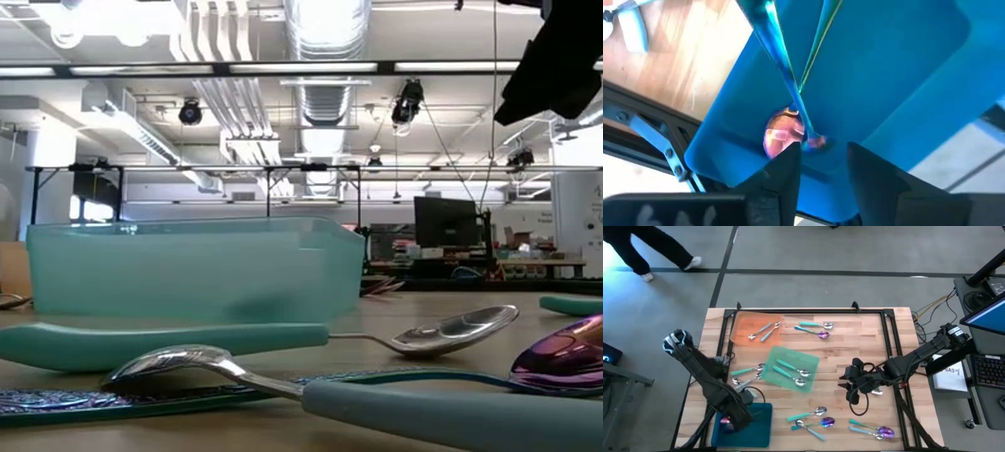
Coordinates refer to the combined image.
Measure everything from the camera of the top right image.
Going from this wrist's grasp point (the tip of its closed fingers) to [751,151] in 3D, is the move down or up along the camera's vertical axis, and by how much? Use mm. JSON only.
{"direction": "down", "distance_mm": 21}

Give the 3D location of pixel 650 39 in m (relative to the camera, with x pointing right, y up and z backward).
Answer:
(-0.137, 0.066, -0.176)

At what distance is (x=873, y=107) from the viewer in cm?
23.4

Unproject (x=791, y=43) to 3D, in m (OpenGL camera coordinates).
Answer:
(-0.014, 0.066, -0.187)

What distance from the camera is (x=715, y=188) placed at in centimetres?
18.1

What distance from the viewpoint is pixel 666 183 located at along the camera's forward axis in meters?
0.27

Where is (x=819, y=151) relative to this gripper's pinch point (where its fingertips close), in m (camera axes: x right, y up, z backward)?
(0.007, -0.028, -0.149)

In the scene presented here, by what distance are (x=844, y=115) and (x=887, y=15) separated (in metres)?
0.11

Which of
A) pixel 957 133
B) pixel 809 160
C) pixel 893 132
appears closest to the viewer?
pixel 957 133

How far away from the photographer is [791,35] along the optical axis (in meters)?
0.18

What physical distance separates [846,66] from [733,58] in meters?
0.11

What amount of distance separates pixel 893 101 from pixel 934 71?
52mm

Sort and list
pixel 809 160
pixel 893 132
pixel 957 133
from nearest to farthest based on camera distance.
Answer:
pixel 957 133, pixel 893 132, pixel 809 160

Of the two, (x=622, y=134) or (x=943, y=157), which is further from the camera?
(x=943, y=157)

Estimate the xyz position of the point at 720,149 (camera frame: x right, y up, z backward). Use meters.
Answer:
(-0.084, -0.034, -0.200)

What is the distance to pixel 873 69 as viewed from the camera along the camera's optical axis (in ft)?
0.69

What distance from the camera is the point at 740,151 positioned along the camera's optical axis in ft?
0.71

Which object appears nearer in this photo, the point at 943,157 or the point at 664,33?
the point at 664,33

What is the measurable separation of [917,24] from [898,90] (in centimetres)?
6.8

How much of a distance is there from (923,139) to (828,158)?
11.5 cm

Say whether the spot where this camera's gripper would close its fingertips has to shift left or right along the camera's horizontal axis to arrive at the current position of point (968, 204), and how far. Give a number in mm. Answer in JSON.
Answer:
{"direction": "right", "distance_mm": 19}

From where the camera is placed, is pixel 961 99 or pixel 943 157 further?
pixel 943 157

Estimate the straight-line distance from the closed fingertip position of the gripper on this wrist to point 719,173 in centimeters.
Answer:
12.1

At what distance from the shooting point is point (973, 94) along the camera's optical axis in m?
0.17

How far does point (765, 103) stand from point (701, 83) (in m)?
0.07

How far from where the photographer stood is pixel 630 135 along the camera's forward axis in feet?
0.70

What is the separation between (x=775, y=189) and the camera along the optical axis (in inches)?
2.34
